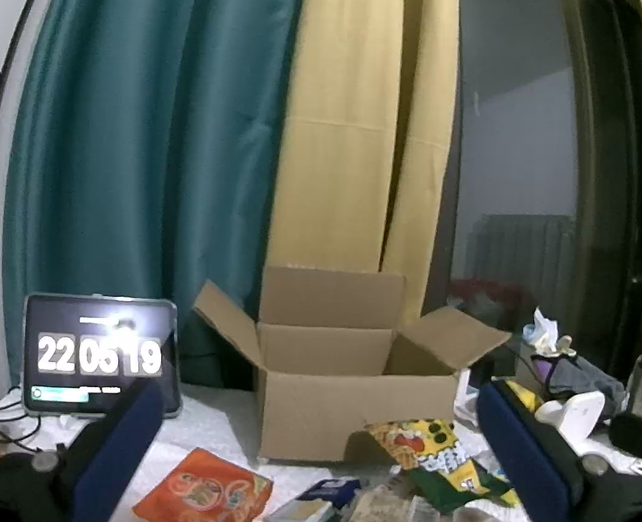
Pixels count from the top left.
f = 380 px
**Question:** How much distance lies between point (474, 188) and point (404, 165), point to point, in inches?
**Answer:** Around 22.8 in

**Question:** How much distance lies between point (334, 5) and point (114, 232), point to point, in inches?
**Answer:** Around 21.4 in

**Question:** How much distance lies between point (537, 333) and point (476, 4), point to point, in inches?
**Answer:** Around 44.6 in

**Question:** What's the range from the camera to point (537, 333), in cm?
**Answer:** Around 67.0 cm

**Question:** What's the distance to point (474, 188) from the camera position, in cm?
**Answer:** Around 110.1 cm

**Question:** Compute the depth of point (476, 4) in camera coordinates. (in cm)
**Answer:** Around 103.8 cm

